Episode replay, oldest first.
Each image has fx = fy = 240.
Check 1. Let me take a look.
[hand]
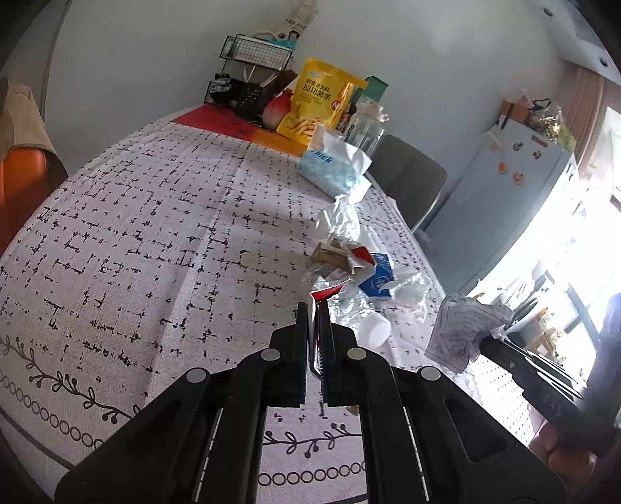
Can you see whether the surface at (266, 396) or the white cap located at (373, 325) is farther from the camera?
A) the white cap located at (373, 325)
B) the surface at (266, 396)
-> A) the white cap located at (373, 325)
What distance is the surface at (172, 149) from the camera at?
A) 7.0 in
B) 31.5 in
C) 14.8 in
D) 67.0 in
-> C) 14.8 in
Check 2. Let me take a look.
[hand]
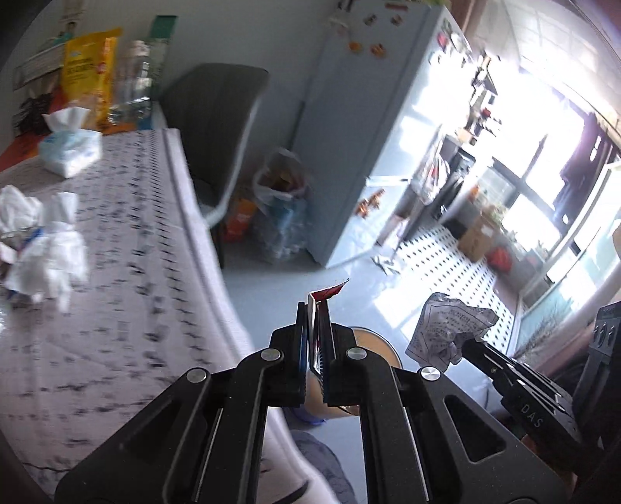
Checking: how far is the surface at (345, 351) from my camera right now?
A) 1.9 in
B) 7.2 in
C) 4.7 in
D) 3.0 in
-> D) 3.0 in
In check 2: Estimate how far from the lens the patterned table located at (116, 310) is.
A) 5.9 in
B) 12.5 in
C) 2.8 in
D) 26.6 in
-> A) 5.9 in
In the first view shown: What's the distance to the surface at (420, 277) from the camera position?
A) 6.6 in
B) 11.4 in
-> B) 11.4 in
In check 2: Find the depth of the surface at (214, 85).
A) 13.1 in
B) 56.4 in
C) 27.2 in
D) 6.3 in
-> C) 27.2 in
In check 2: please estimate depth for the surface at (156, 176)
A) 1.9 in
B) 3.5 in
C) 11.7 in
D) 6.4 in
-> C) 11.7 in
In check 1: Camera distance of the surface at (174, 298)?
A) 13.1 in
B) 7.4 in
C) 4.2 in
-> B) 7.4 in
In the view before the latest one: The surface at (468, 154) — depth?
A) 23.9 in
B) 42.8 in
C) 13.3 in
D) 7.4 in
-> B) 42.8 in
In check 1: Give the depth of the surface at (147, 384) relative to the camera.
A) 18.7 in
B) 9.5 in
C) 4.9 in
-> C) 4.9 in
